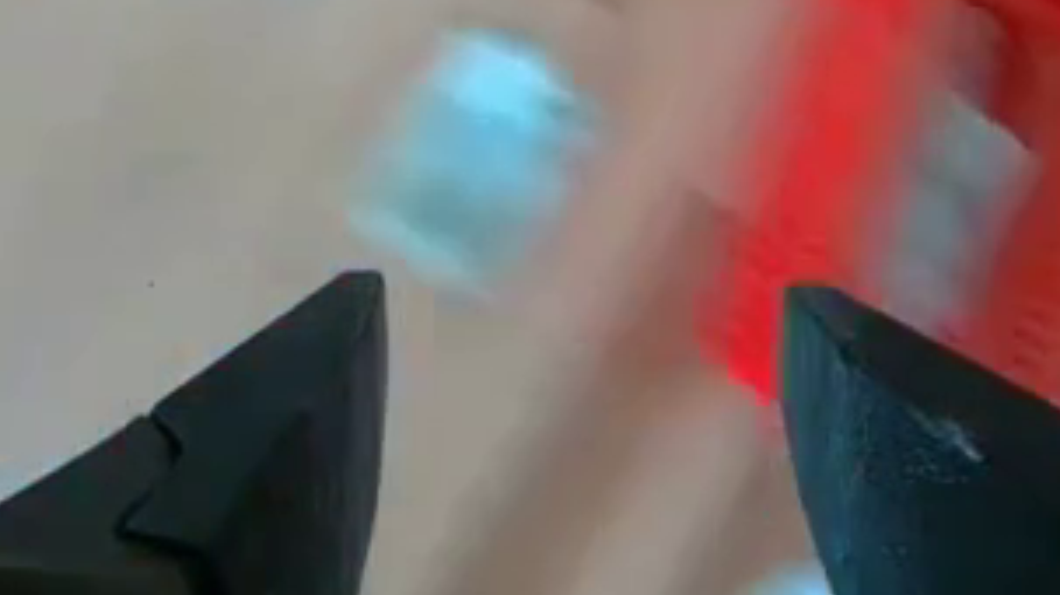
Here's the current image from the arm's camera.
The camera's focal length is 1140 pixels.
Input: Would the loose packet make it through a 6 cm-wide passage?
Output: yes
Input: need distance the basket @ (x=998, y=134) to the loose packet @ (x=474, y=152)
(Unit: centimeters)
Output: 18 cm
